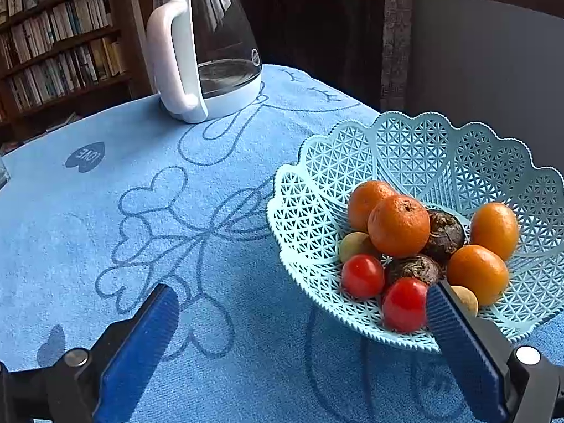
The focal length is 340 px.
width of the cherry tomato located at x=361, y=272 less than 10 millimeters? no
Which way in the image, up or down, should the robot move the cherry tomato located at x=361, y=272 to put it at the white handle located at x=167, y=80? up
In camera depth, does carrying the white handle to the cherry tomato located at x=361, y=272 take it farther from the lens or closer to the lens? closer
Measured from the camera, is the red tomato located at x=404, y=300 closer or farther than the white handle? closer
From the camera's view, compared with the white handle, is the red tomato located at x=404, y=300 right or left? right
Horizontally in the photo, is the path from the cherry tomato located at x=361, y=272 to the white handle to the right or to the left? left
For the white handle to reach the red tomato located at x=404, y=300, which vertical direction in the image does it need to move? down
